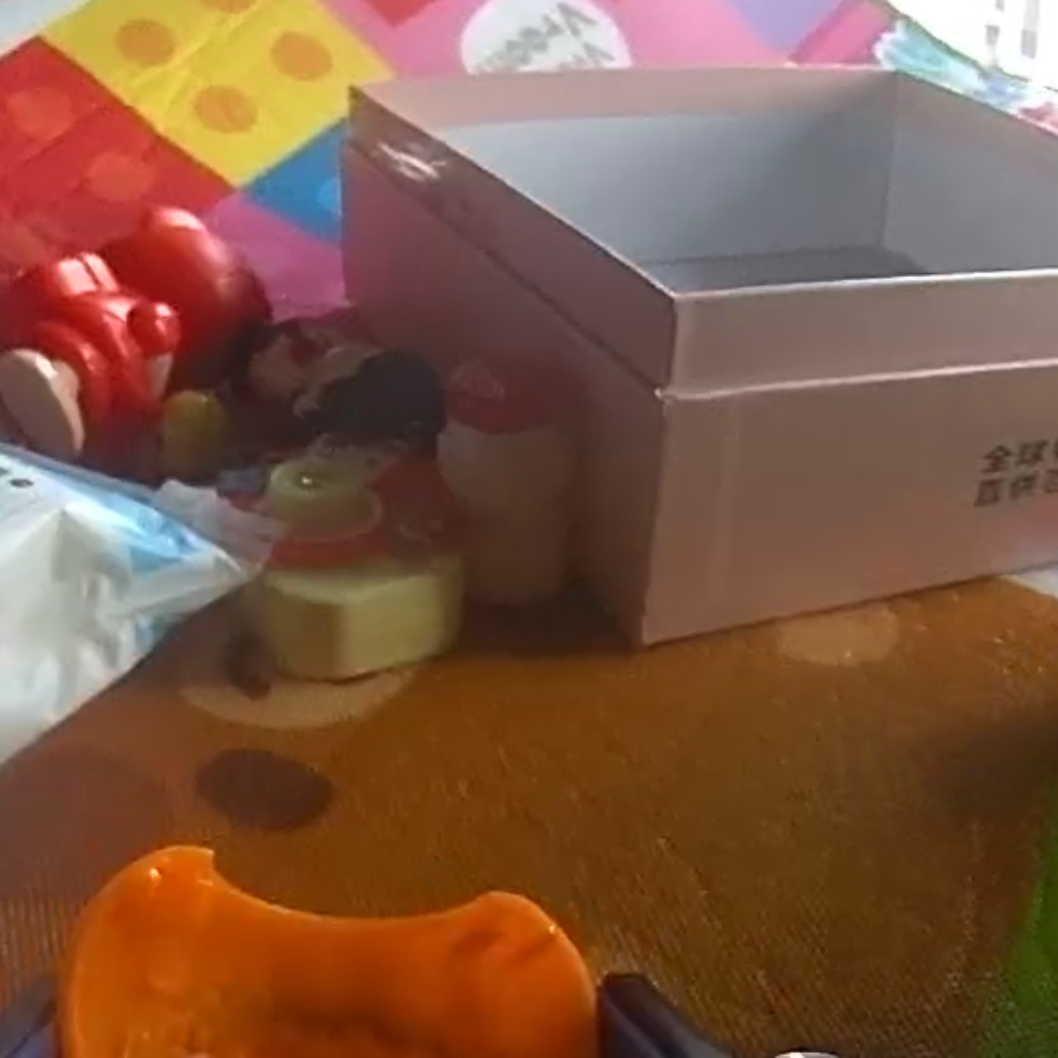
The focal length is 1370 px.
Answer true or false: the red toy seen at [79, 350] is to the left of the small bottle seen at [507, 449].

true

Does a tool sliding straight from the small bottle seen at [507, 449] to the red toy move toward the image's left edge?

yes

